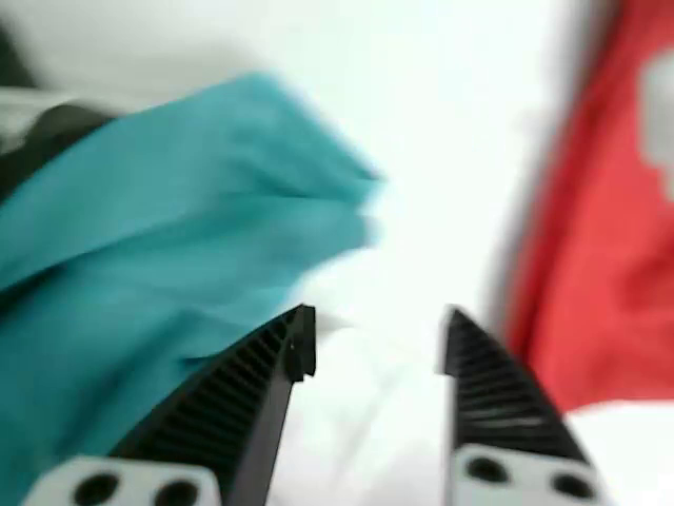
Say which is nearer to the lens: the surface at x=427, y=281 or the surface at x=224, y=130.
a) the surface at x=224, y=130 b) the surface at x=427, y=281
a

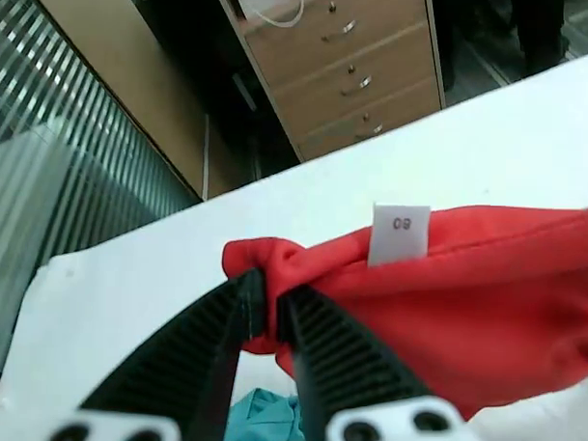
Say which is nearer to the lens: the teal cloth at x=262, y=425 or the surface at x=306, y=340.
a) the teal cloth at x=262, y=425 b) the surface at x=306, y=340
b

